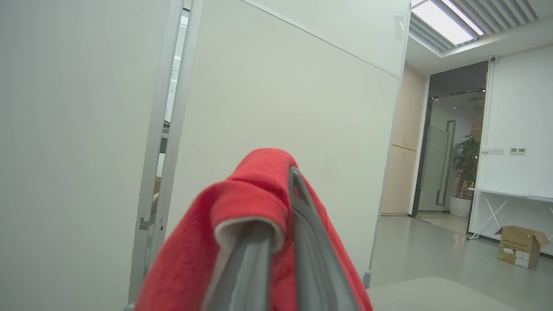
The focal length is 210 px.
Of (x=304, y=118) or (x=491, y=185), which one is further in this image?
(x=491, y=185)

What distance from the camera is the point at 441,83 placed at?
140.94 inches

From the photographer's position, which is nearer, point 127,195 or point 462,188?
point 127,195

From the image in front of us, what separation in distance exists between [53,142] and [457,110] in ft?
17.18

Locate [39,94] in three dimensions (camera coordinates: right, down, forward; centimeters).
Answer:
(-59.5, -15.3, 50.6)

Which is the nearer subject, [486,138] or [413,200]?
[486,138]

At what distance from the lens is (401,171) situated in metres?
3.49

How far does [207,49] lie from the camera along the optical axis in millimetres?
680

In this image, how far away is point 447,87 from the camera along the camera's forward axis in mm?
3512

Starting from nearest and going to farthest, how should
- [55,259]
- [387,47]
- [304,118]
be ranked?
1. [55,259]
2. [304,118]
3. [387,47]

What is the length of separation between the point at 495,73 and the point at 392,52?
3.03 meters

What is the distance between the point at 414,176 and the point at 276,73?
383.5 centimetres

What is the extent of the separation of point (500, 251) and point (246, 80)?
10.301 ft

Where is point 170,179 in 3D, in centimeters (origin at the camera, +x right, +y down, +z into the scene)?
(-32.7, 7.5, 65.7)

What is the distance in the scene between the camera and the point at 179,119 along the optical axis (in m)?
0.66

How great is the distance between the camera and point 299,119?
2.769ft

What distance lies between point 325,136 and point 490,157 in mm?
3258

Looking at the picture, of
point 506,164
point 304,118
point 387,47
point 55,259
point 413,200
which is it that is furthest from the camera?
point 413,200

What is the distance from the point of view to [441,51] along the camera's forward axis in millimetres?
3055

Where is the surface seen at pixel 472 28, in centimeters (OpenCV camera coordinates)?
(253.5, -162.1, 257.4)

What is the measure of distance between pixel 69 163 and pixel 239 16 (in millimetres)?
677

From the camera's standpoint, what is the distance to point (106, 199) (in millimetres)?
587

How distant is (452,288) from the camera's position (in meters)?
0.72
